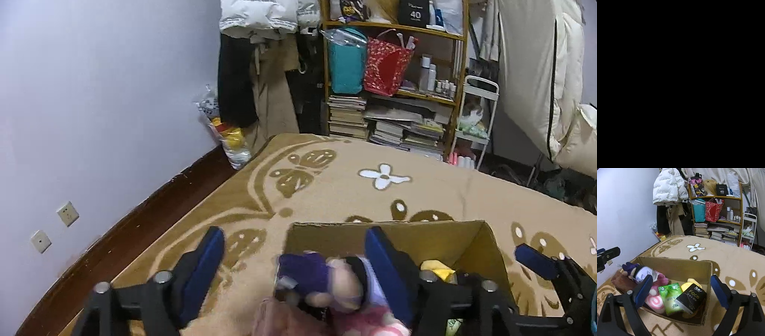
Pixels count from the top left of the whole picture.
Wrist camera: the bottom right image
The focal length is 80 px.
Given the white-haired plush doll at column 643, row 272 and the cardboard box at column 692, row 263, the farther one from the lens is the cardboard box.
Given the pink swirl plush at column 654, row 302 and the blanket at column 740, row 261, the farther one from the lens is the blanket.
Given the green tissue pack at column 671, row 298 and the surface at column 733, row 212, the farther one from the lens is the surface at column 733, row 212.
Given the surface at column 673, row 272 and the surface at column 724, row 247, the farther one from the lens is the surface at column 724, row 247.
